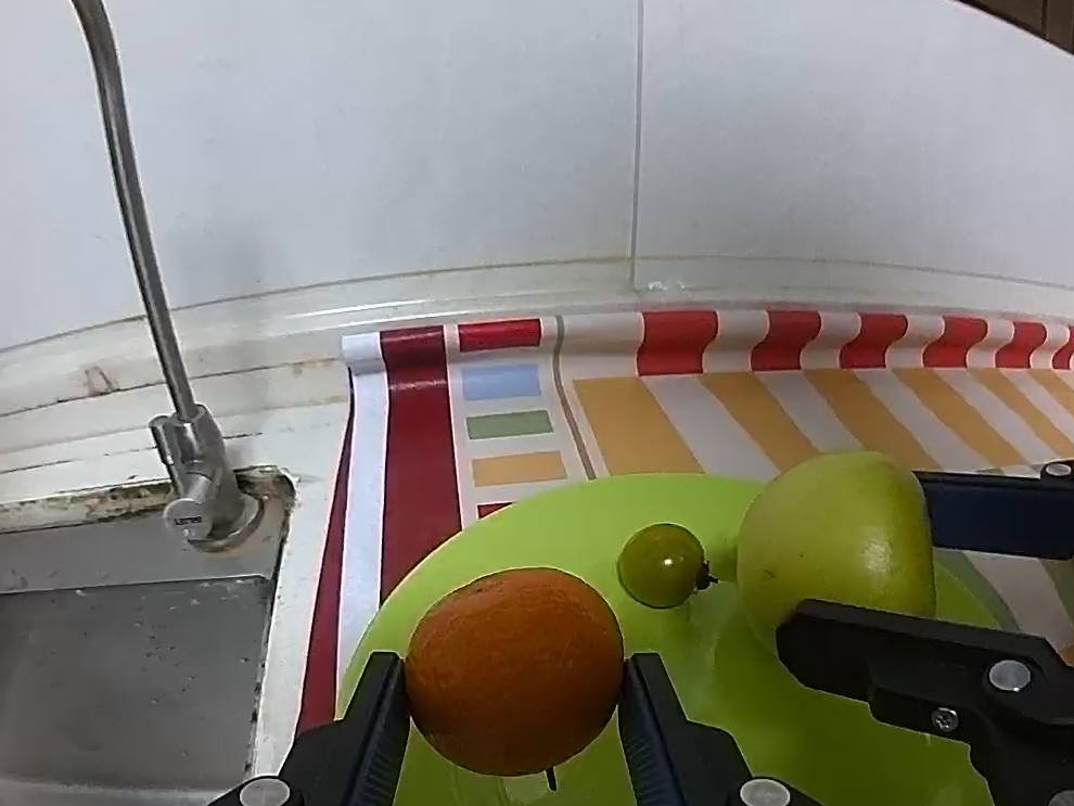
**Question:** Is the small green fruit at column 663, row 564 found to the left or right of the tap in this wrist-cam image?
**Answer:** right

**Question:** Is the small green fruit at column 663, row 564 too wide to fit between the fingers when they open to 7 cm? (Y/N)
**Answer:** N

**Question:** Direction in the image for moving the tap to the small green fruit at column 663, row 564? Answer up or down.
**Answer:** down

